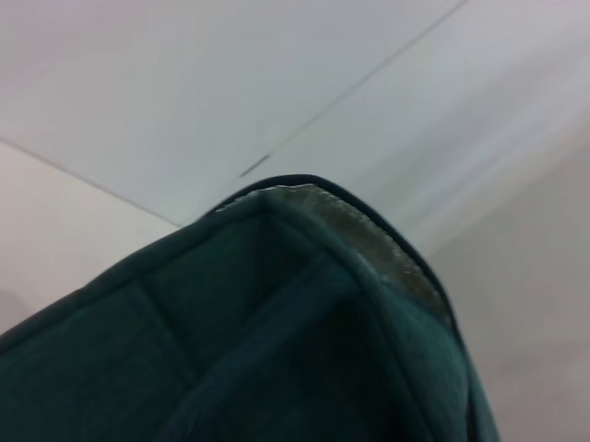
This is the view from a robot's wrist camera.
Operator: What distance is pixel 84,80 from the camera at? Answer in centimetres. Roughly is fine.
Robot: 44 centimetres
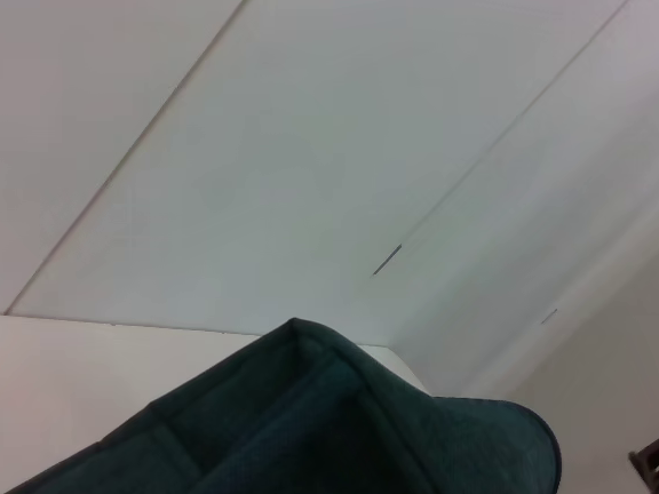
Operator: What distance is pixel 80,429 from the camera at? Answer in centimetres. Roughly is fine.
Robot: 42 centimetres
